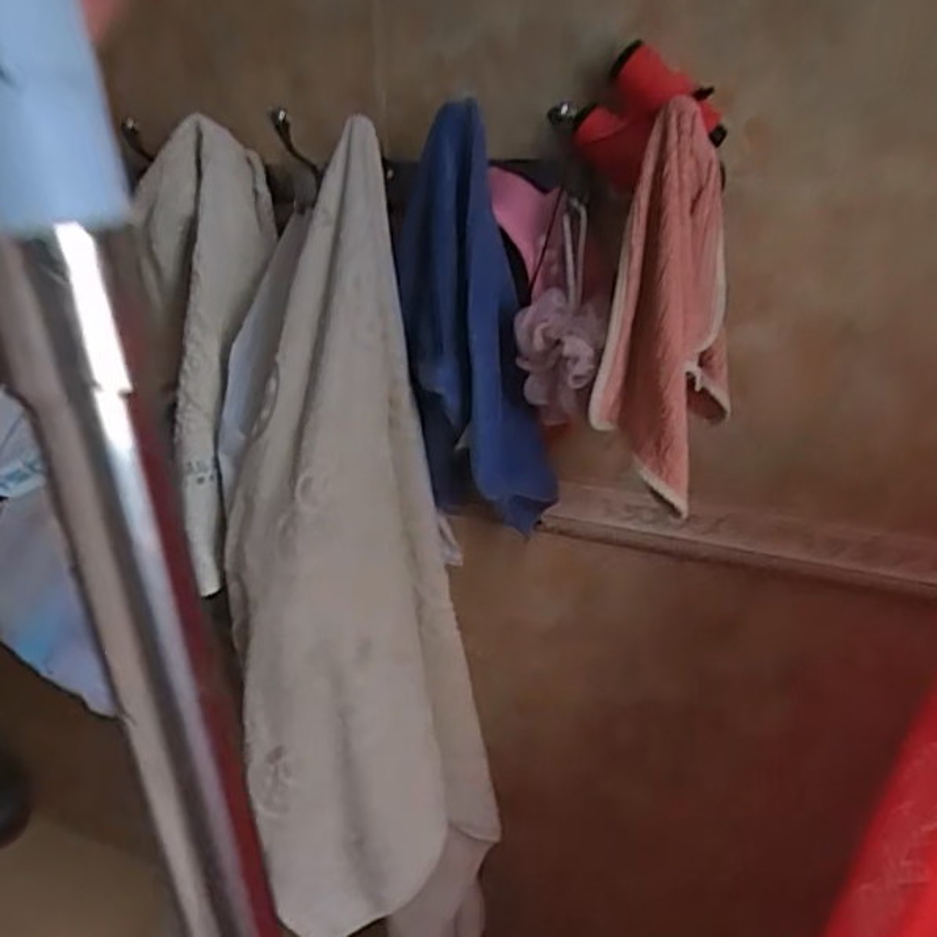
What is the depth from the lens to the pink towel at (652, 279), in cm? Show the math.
Edges: (682, 95), (685, 515)
Actual span across the line of sight ≈ 33.4 cm
Span in the image = √((685 − 682)² + (515 − 95)²) = 420 px
Focal length ≈ 890 px
Distance = focal length × actual span ÷ span in the image = 890 × 33.4 ÷ 420 = 70.8 cm
